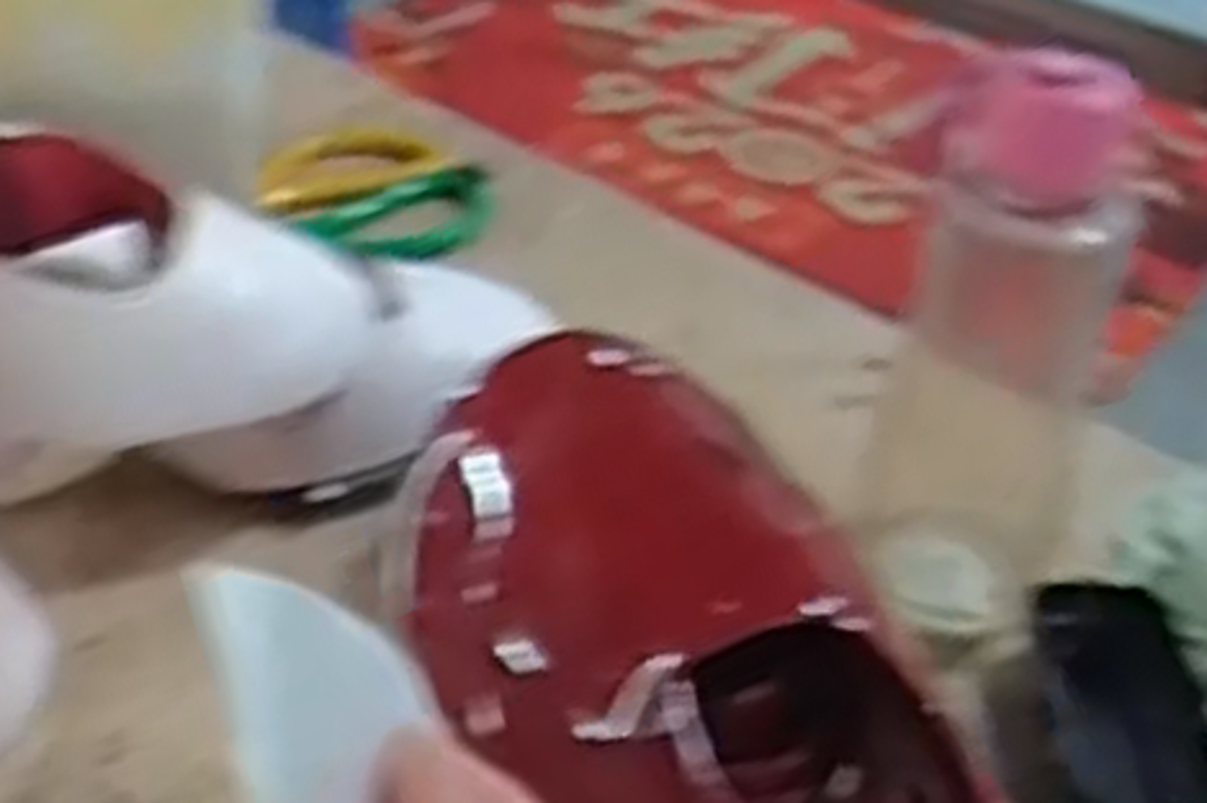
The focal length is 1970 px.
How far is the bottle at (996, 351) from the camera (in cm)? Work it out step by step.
Opposite edges: (1077, 52), (926, 638)
True size: about 20.8 cm
Size in the image = sqrt((1077 - 926)^2 + (638 - 52)^2) = 605 px
Distance = focal length * true size / size in the image = 1970 * 20.8 / 605 = 67.7 cm
